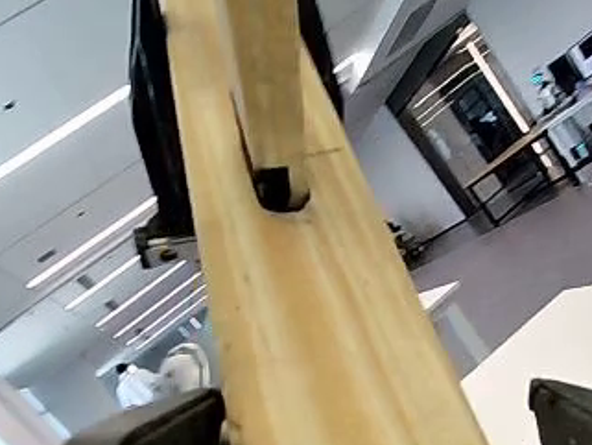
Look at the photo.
Camera-to-surface at (201, 405) range (inches)? Reply in plain English.
Answer: Along the camera's viewing axis, the surface at (201, 405) is 3.7 inches out.
Estimate how far from the lens the surface at (380, 288) is. (in inches) Reply in plain English.
Answer: From the lens, the surface at (380, 288) is about 4.1 inches away.
What's the z-distance of the surface at (415, 327) from the camera (inches)? Reply in plain English.
Answer: Measured from the camera, the surface at (415, 327) is 3.9 inches away.
I need to know if the surface at (305, 242) is closer than 6 inches to the camera. Yes or no?
Answer: Yes
